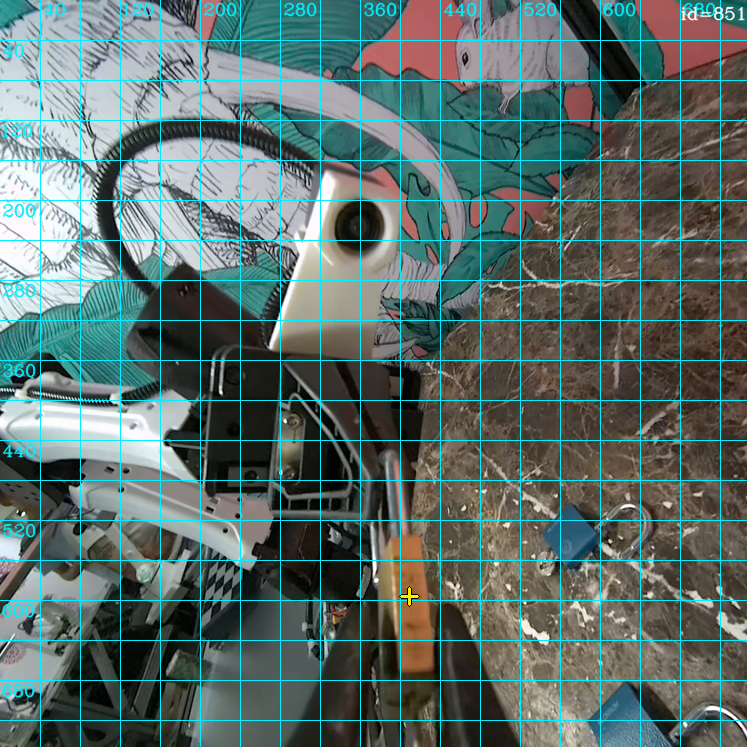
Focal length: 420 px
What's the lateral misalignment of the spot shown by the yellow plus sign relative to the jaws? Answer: Right: 0.4 centimetres.
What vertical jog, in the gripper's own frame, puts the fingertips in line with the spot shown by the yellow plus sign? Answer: Up: 1.5 centimetres.
